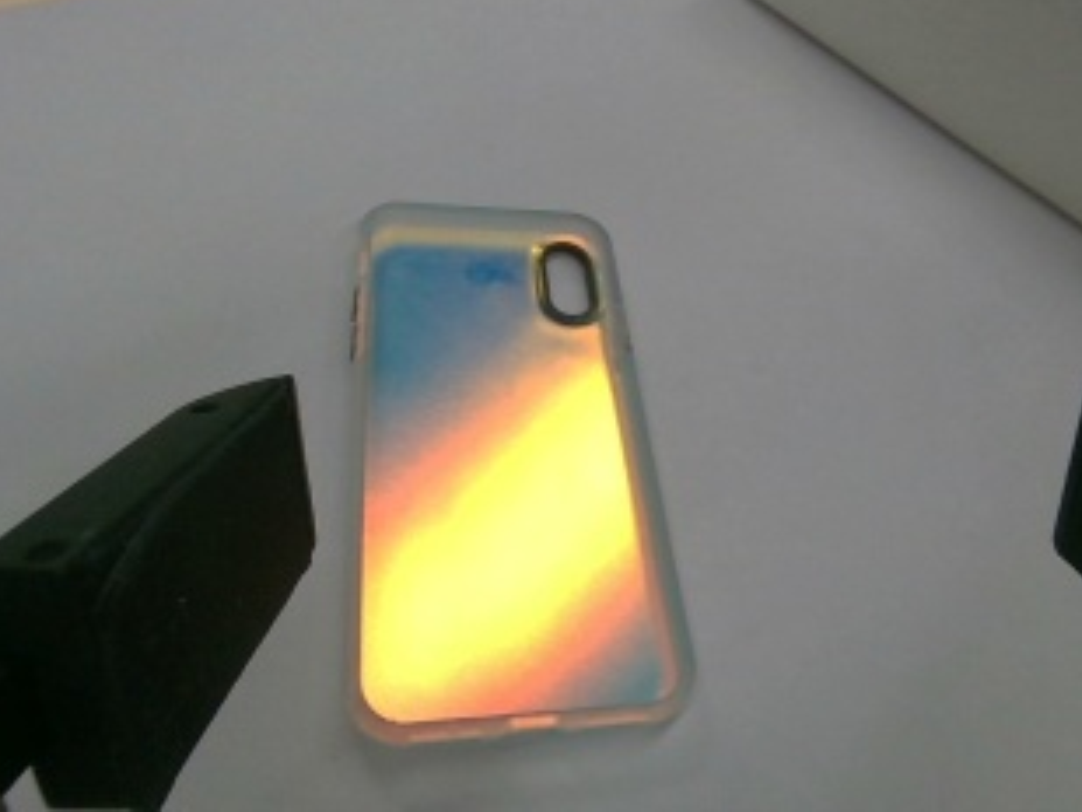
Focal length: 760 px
1. From this photo, how wide is the phone case at (516, 607)?
A. 0.145 meters
B. 0.018 meters
C. 0.072 meters
D. 0.036 meters
C. 0.072 meters
2. Tell me the distance between the camera and the phone case at (516, 607).
A. 0.172 meters
B. 0.312 meters
A. 0.172 meters
